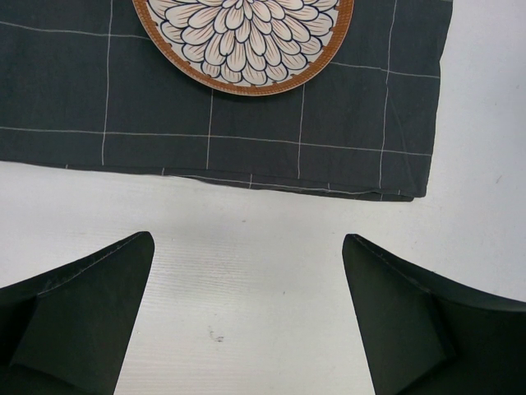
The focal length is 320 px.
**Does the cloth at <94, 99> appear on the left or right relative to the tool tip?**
left

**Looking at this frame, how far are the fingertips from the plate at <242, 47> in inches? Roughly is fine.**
9 inches

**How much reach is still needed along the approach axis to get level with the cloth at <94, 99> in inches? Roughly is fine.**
7 inches

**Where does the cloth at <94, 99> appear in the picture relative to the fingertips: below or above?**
above

